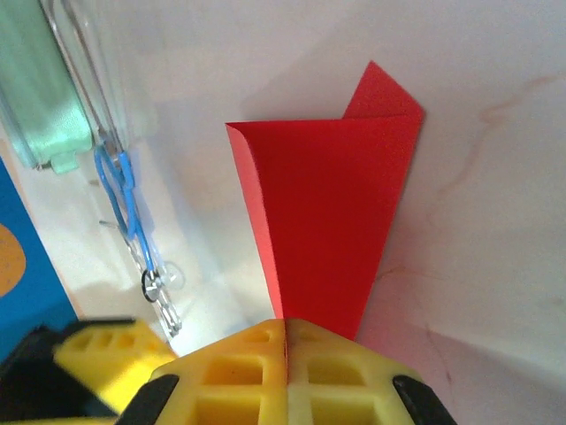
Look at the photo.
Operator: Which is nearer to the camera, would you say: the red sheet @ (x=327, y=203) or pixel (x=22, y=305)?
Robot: the red sheet @ (x=327, y=203)
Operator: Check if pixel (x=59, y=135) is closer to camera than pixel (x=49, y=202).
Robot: yes
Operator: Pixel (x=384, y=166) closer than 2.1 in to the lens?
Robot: no
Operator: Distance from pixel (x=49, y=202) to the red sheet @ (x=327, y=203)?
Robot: 28.4 in
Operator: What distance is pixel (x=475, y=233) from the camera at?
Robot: 3.0 in
